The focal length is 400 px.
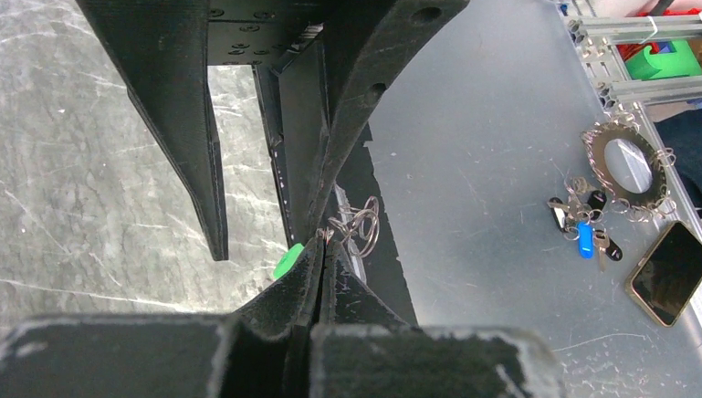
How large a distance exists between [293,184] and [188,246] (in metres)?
0.283

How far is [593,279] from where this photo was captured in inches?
19.76

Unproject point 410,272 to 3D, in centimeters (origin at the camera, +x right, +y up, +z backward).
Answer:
(6.7, -8.3, -44.9)

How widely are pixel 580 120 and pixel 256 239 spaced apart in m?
0.494

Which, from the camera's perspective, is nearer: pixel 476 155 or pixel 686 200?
pixel 476 155

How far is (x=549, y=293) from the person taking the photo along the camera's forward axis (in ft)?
1.580

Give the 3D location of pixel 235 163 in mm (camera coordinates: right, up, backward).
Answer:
(-131, 40, -446)

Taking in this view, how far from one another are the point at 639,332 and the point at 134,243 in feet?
1.977

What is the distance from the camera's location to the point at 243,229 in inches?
16.74

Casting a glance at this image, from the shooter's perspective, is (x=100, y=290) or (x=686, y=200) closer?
(x=100, y=290)

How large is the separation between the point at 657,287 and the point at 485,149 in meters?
0.283

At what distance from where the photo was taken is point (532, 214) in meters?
0.512

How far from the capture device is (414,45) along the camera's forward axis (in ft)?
0.359

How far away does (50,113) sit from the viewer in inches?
16.40

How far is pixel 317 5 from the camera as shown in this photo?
0.115 metres

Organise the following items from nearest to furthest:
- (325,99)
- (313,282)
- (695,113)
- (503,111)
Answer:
(313,282) → (325,99) → (503,111) → (695,113)

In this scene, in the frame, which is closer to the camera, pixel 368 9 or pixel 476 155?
pixel 368 9

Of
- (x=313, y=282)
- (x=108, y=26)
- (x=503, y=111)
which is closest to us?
(x=108, y=26)

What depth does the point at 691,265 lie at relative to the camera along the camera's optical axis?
53.2 cm

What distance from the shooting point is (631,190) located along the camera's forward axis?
564mm

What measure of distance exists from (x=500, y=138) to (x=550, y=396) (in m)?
0.550

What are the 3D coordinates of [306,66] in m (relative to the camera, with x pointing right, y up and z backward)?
(-0.016, 0.046, -0.138)

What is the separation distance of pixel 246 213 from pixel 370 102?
0.330 m
